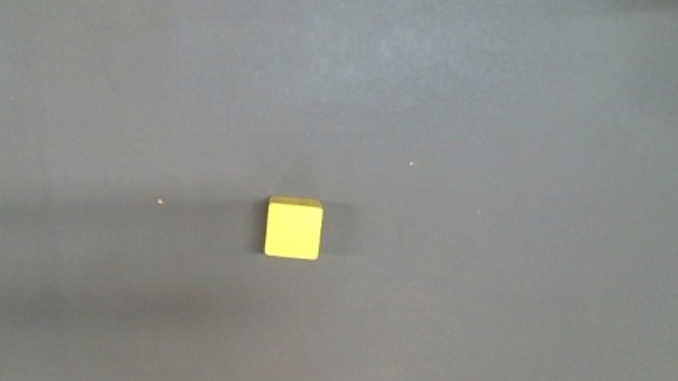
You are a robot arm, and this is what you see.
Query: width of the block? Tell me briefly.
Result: 0.049 m, roughly.
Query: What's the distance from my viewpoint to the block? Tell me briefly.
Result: Maybe 0.554 m.
